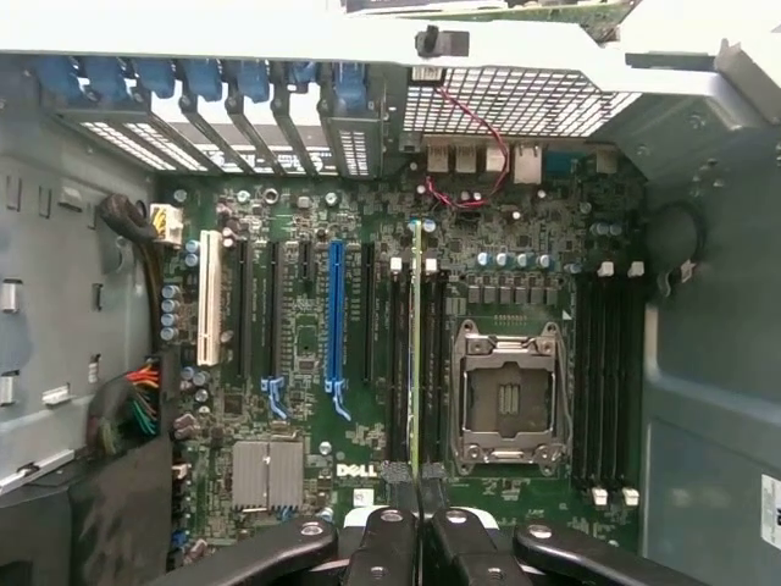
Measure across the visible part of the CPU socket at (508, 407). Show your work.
True span: about 8.4 cm
Edge pixels: (508, 462), (510, 335)
Span in pixels = sqrt((510 - 508)^2 + (462 - 335)^2) = 127 px
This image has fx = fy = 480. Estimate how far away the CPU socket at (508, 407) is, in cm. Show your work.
Distance = focal length * true span / span in pixels = 480 * 8.4 / 127 = 31.7 cm
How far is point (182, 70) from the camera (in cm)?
20.1
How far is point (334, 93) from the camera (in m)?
0.207
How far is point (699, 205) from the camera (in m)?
0.268
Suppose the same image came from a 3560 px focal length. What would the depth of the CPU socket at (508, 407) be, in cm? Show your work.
Distance = focal length * true span / span in pixels = 3560 * 8.4 / 127 = 235.5 cm
